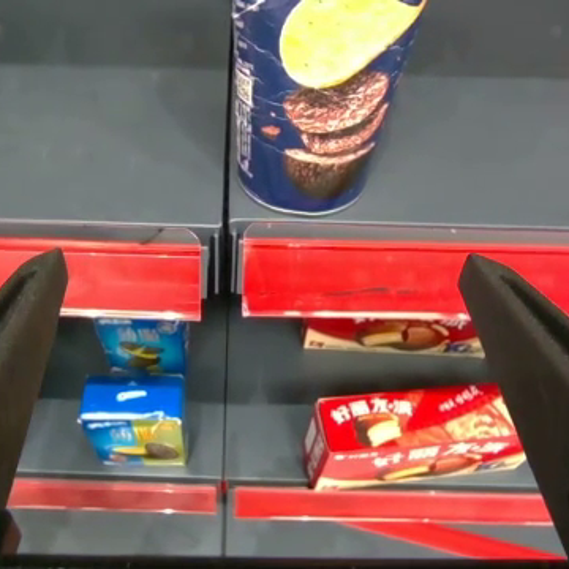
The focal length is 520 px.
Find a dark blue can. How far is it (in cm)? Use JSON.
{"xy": [321, 48], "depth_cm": 19.6}
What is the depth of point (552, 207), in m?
0.26
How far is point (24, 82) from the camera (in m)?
0.33
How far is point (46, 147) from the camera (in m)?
0.29
